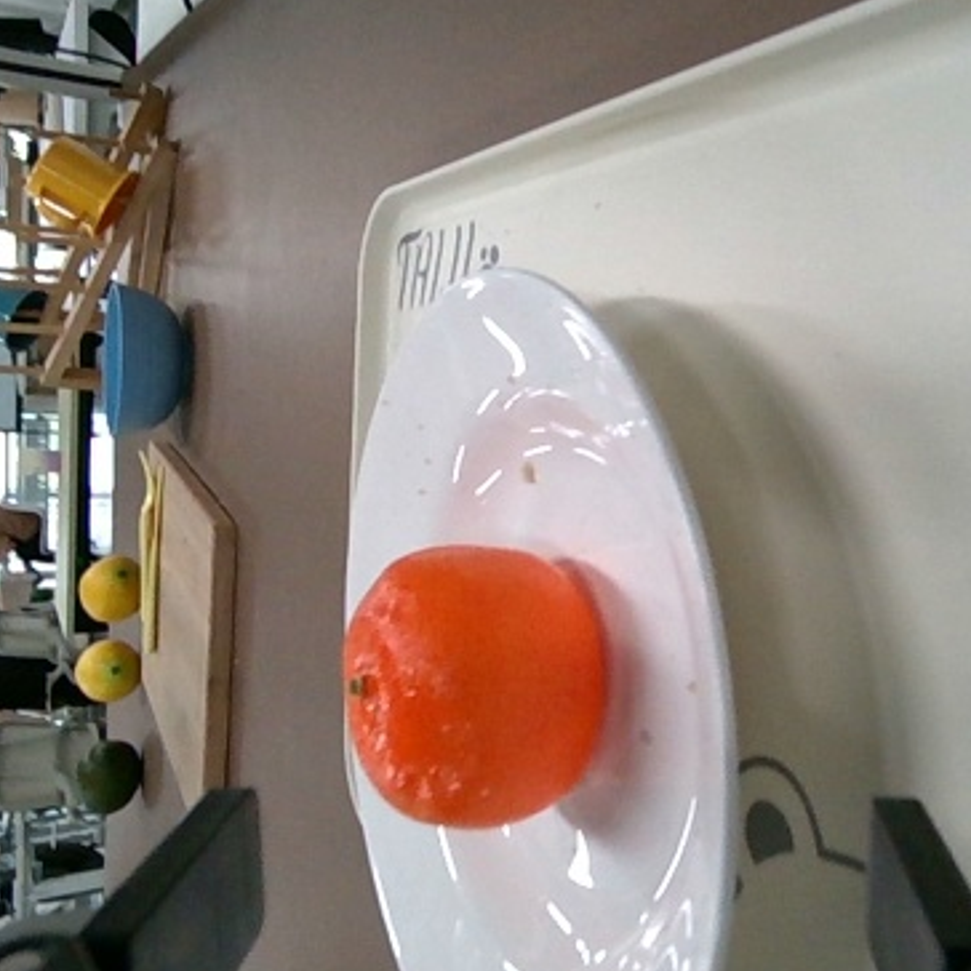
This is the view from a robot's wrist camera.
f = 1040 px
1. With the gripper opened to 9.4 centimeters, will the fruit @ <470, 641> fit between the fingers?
yes
